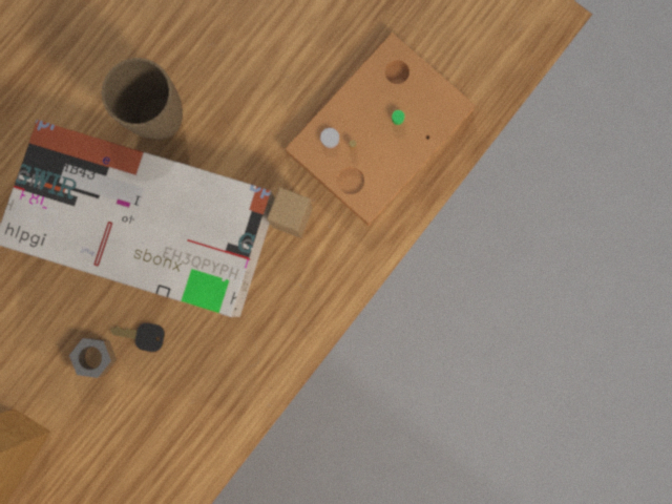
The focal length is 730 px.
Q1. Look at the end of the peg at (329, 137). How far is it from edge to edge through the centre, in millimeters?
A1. 17

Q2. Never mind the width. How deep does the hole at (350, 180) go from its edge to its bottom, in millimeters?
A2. 5

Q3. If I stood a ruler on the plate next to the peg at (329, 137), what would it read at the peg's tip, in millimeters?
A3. 6

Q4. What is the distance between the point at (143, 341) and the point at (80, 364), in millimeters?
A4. 56

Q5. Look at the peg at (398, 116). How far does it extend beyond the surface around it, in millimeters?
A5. 9

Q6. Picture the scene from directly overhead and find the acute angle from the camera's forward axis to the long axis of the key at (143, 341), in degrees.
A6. 76

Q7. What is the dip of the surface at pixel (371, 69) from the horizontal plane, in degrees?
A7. 0

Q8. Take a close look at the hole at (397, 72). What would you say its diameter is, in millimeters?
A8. 22

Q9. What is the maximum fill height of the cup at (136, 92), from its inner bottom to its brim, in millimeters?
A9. 77

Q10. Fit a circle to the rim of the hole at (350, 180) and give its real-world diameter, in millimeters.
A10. 24

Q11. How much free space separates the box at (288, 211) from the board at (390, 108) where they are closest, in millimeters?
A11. 22

